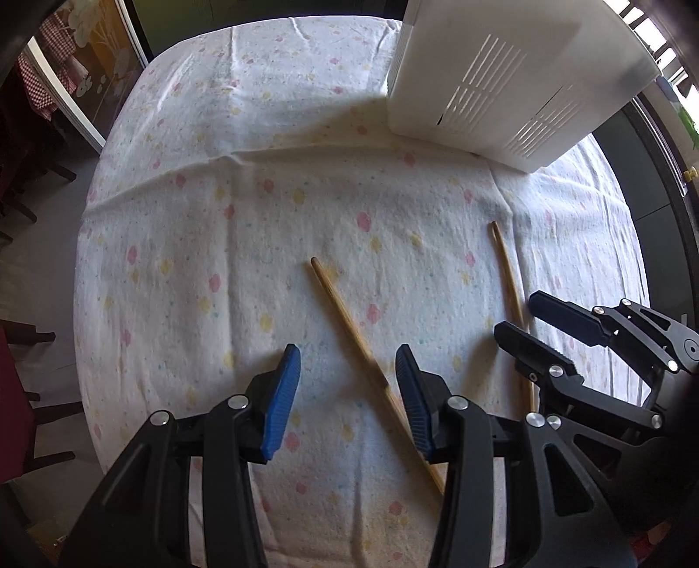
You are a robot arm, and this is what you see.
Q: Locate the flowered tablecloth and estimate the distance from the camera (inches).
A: (262,196), 5.5 inches
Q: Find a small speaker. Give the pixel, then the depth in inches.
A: Not in the image.
